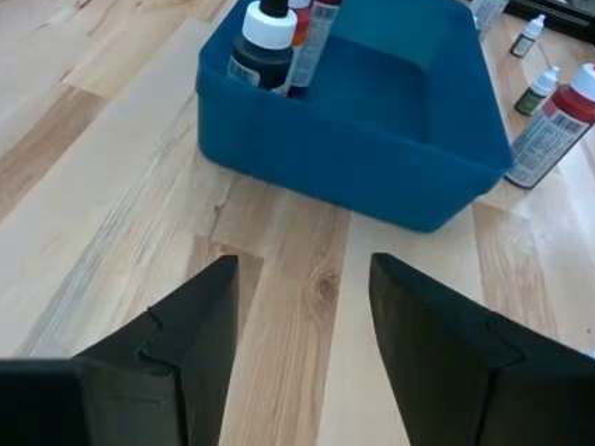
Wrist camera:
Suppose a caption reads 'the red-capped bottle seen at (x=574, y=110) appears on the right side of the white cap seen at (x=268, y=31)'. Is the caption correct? yes
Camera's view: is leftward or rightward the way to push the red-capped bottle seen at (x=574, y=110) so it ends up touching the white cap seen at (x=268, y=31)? leftward
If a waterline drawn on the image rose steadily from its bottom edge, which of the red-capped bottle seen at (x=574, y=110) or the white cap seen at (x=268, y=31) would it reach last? the white cap
